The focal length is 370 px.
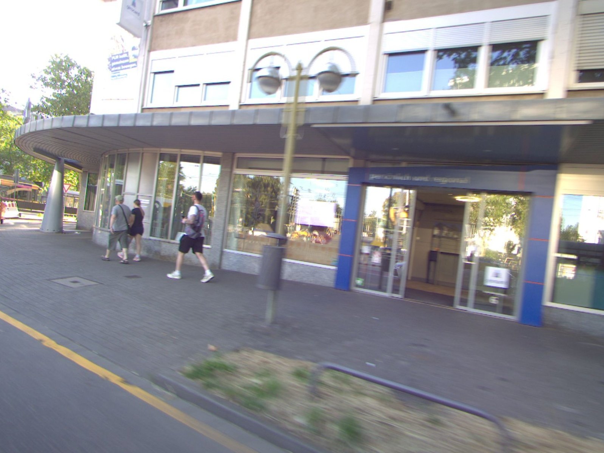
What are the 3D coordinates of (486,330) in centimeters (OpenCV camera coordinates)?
(313, 170, 622)

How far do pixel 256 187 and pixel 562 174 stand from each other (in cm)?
1045

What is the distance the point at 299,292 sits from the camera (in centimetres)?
788

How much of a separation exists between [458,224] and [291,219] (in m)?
6.13

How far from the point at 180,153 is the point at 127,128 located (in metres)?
1.79

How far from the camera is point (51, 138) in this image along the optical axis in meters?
11.4

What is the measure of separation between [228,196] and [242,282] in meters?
2.57

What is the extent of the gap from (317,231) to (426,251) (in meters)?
5.12

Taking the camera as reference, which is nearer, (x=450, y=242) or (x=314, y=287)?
(x=314, y=287)

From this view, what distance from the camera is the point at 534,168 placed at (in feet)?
22.5

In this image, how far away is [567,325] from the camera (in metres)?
6.61

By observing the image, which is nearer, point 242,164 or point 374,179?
point 374,179

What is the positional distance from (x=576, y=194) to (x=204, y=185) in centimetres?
880

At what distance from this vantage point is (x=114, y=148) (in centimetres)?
1163

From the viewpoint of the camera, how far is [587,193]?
6633 mm

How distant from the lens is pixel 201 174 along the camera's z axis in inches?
406

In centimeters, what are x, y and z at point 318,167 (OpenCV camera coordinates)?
(42, -146, 957)

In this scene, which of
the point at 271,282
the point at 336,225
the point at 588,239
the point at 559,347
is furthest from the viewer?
the point at 336,225

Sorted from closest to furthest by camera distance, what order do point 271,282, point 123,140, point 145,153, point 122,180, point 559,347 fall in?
point 271,282, point 559,347, point 123,140, point 145,153, point 122,180

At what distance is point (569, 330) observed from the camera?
6.59 meters

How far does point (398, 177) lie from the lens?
797 cm

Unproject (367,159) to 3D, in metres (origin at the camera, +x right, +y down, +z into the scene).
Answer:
(1.47, -1.44, 8.33)

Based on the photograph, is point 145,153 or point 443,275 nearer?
point 145,153
